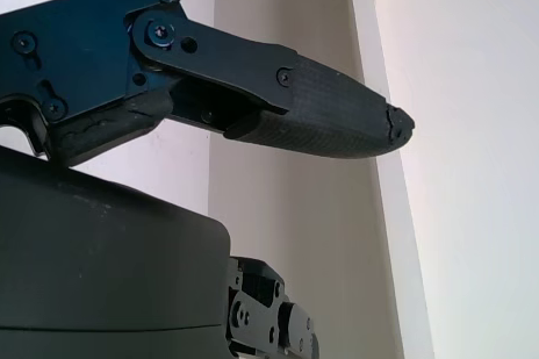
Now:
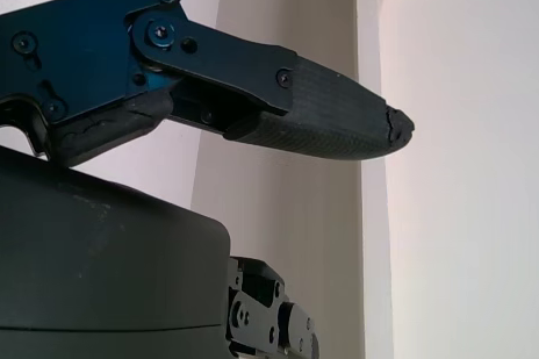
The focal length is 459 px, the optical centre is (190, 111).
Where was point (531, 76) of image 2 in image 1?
[533, 58]
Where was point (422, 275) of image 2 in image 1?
[443, 270]
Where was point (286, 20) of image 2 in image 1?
[280, 21]
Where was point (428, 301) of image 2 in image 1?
[452, 296]
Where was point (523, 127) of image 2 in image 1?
[530, 111]
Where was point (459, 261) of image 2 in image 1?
[480, 253]
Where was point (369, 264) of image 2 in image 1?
[392, 265]
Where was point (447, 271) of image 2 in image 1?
[469, 264]
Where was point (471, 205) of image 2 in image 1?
[486, 194]
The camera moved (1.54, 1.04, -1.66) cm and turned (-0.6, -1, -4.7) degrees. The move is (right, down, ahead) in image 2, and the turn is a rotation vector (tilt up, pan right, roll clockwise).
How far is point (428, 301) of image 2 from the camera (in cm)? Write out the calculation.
Same point in image 1: (452, 296)
Lens distortion: small
Without the rotation = (452, 296) rotated by (0.6, 1, 4.7) degrees = (446, 313)
Disparity in x = 446 - 428 = 18 px
Pixels from centre = 446 - 190 = 256 px
Depth = (focal length * move right - pixels from centre * move ahead) / disparity = (459 * 1.54 - 256 * (-1.66)) / 18 = (706.86 - (-424.96)) / 18 = 1131.82 / 18 = 62.9 cm
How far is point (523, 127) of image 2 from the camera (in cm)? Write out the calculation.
Same point in image 1: (530, 111)
Lens distortion: small
Without the rotation = (530, 111) rotated by (0.6, 1, 4.7) degrees = (542, 135)
Disparity in x = 542 - 523 = 19 px
Pixels from centre = 542 - 190 = 352 px
Depth = (focal length * move right - pixels from centre * move ahead) / disparity = (459 * 1.54 - 352 * (-1.66)) / 19 = (706.86 - (-584.32)) / 19 = 1291.18 / 19 = 68.0 cm
